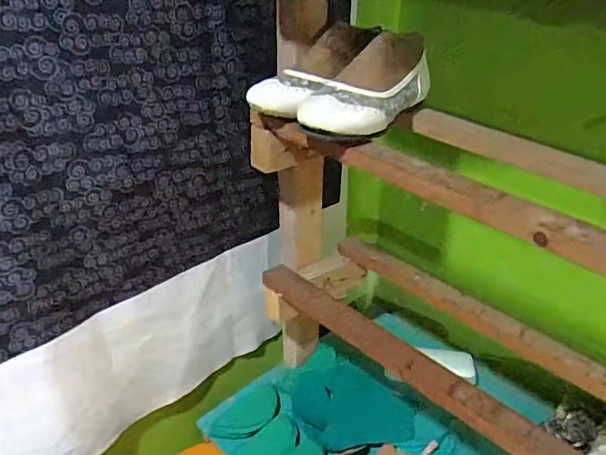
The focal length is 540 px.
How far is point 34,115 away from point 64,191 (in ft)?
0.305

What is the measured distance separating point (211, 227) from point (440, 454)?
1.577 feet

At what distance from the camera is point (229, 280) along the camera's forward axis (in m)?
0.868

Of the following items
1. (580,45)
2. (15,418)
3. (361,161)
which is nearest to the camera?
(361,161)

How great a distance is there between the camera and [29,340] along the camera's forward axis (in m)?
0.642

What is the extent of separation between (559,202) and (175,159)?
1.714 feet

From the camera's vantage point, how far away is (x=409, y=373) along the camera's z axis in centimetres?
63.8

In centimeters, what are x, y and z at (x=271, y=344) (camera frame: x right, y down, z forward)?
(-5.9, 22.3, 102.1)

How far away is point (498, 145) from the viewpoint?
675mm

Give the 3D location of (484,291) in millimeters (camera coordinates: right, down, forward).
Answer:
(330, 117, 980)

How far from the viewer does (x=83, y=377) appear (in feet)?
2.402

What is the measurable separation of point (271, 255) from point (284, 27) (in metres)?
0.377

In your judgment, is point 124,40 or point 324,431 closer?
point 124,40

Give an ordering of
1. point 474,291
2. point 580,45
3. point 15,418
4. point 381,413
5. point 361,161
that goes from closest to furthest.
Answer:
point 361,161 < point 15,418 < point 580,45 < point 381,413 < point 474,291

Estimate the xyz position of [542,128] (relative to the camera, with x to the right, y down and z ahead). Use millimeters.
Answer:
(398, -164, 896)

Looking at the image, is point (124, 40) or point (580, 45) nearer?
point (124, 40)

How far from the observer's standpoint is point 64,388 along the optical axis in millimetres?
714

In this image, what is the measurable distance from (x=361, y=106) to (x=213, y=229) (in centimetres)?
33.7

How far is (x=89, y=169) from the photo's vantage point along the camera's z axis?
24.61 inches

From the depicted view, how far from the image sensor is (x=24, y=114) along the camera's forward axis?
1.800 ft

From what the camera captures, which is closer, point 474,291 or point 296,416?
point 296,416

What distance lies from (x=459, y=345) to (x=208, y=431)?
48.7 cm

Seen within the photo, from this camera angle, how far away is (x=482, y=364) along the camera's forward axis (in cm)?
99.4
